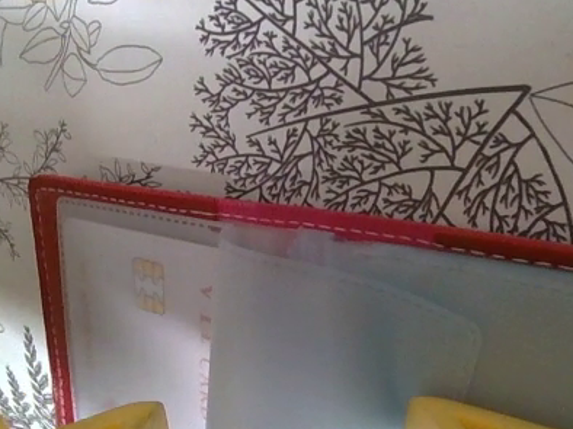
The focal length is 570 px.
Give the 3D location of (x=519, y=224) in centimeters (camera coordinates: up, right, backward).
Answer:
(-0.2, 3.4, -8.3)

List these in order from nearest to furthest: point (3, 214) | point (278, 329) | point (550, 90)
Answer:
point (550, 90)
point (278, 329)
point (3, 214)

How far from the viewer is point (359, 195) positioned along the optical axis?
0.318 ft

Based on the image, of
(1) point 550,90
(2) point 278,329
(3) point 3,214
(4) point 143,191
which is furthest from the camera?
(3) point 3,214

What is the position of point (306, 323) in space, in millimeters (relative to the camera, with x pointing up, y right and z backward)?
(-19, 3, -98)

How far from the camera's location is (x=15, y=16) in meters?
0.14

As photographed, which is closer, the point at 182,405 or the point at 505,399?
the point at 505,399

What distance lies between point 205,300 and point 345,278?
0.03 meters

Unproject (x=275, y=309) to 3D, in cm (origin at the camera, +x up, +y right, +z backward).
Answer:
(-1.7, -0.2, -10.1)

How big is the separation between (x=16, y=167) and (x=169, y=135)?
0.06 metres

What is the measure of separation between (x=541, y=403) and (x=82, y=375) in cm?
10.8

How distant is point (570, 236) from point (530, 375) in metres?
0.02

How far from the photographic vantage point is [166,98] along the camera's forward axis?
118 mm

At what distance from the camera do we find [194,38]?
111mm

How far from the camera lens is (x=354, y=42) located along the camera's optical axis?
0.303 ft

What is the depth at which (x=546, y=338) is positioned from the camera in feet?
0.27

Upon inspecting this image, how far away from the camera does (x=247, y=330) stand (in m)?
0.10

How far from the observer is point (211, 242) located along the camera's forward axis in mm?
110

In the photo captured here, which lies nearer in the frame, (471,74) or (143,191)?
(471,74)

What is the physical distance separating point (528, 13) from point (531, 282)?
0.04 metres

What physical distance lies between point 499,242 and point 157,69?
0.08m

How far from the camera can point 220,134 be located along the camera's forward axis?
0.11 meters

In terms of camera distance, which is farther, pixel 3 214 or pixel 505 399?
pixel 3 214
